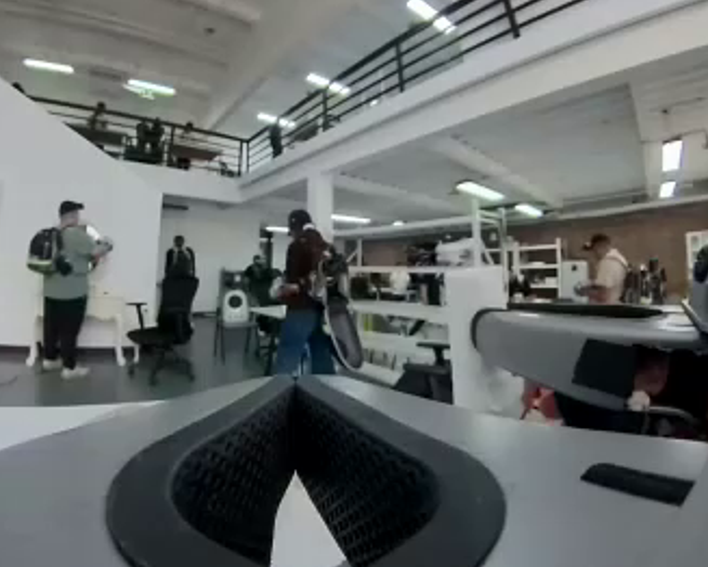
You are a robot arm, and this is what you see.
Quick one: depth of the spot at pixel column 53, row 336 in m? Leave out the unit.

2.35

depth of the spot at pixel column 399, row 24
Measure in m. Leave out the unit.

5.24

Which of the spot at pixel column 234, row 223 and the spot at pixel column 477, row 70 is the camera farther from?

spot at pixel column 234, row 223

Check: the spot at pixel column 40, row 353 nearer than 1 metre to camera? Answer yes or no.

no

